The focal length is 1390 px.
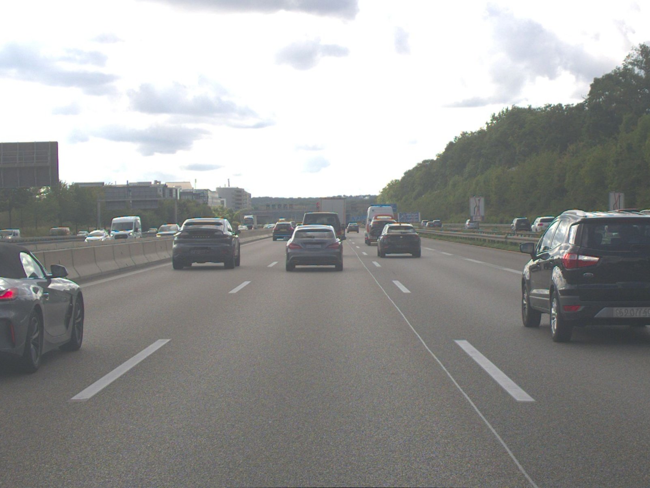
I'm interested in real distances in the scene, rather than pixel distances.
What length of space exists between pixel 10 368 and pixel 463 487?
577cm

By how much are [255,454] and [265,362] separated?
5.70 metres

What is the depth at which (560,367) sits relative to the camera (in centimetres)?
1430

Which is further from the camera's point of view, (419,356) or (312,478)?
(419,356)

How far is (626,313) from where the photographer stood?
15554mm

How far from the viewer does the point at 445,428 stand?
33.4ft

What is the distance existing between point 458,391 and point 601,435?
2563 millimetres

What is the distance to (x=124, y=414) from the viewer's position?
11.0 meters

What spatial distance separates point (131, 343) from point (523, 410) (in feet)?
24.0

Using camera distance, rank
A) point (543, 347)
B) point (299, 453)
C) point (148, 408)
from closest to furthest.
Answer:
point (299, 453)
point (148, 408)
point (543, 347)

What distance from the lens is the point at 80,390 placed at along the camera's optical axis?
41.2 feet

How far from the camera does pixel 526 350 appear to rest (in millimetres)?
16026

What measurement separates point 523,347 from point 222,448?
792 centimetres

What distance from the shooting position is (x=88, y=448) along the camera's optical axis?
9.22 m

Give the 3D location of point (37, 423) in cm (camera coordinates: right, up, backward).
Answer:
(-216, -134, -1051)

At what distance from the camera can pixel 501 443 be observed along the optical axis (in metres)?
9.50

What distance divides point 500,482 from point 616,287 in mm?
7829

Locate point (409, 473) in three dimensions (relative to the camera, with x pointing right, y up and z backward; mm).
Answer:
(513, -1383, -8462)

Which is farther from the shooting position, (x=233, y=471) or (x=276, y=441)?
(x=276, y=441)

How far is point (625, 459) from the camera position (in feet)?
29.1

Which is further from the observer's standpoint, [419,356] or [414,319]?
[414,319]

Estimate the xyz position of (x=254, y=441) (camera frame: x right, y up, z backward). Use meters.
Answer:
(-0.48, -1.34, -9.57)

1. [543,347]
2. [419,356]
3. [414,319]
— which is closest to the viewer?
[419,356]
